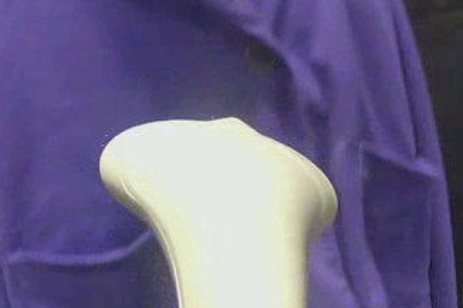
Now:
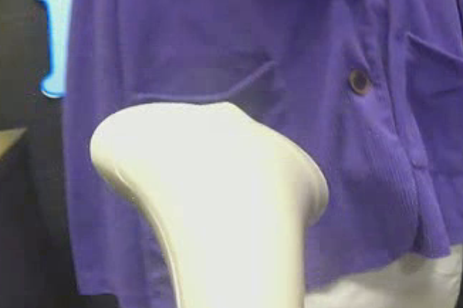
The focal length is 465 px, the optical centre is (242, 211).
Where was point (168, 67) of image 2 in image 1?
[47, 208]
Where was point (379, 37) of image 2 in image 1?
[318, 150]
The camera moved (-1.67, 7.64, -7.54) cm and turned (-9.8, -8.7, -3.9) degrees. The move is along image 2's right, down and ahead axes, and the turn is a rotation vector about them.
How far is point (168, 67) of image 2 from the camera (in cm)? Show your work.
In image 1: (47, 208)
Lens distortion: too large to triangulate
Estimated depth ~ 35.4 cm
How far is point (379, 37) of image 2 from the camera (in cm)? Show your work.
In image 1: (318, 150)
Lens distortion: too large to triangulate
Estimated depth ~ 36.5 cm
